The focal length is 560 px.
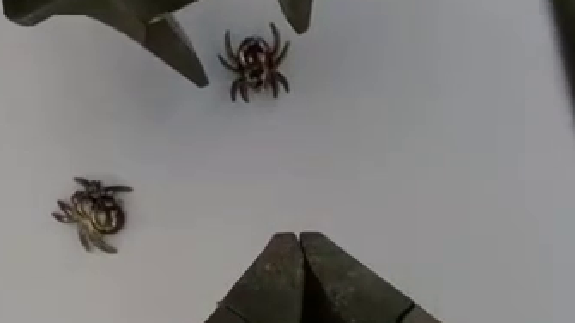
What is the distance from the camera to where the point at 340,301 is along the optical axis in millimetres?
76

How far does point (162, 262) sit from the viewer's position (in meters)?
0.201

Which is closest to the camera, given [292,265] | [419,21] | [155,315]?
[292,265]

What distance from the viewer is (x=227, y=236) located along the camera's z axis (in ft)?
0.665

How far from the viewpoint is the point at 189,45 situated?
18.2cm

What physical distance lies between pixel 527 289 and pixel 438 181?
1.83 inches

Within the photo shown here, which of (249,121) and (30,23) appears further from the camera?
(249,121)

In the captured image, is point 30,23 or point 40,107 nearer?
point 30,23

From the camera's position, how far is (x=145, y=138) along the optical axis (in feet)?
0.695

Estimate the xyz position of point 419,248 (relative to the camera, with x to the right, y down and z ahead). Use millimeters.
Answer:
(46, 30, 201)

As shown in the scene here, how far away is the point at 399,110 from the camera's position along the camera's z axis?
21.3 cm

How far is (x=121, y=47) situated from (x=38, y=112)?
0.043 meters

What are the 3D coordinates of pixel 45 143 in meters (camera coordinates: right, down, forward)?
(-0.096, -0.007, 0.212)

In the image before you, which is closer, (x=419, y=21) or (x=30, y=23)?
(x=30, y=23)

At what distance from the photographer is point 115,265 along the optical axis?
20.0 centimetres

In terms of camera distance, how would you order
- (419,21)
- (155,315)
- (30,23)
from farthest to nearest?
(419,21) → (155,315) → (30,23)

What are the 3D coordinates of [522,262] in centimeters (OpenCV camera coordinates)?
(8.0, 3.5, 19.9)

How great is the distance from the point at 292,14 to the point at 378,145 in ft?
0.190

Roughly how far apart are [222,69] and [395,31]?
69 mm

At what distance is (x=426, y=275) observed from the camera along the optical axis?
19.9 cm

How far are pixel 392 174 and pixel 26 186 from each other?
140 mm

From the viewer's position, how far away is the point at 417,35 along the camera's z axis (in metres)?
0.220

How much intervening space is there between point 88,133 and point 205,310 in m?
0.082
